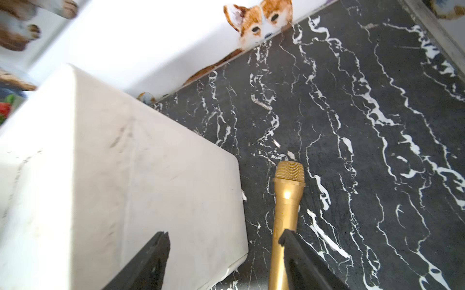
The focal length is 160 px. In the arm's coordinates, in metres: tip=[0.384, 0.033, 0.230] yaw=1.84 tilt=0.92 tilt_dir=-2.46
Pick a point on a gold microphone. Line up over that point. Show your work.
Gold microphone: at (289, 178)
Going straight down, the gripper lands at: (285, 222)
Error right in the image ≈ 0.015 m
Error up in the image ≈ 0.058 m
Image right, in the arm's axes = (cos(yaw), sin(yaw)) = (cos(1.84), sin(1.84)) = (-0.266, 0.964)
Image up, in the arm's axes = (-sin(yaw), cos(yaw)) = (-0.964, -0.266)
Move = error right × image right + error up × image up = 0.015 × (-0.266, 0.964) + 0.058 × (-0.964, -0.266) = (-0.060, -0.001) m
Goal = tip + move = (0.384, 0.033) + (-0.060, -0.001) = (0.324, 0.032) m
Length of the move = √((-0.060)² + (-0.001)²) = 0.060 m
Lined up before the move (within 0.02 m)? 0.060 ≥ 0.02, so no
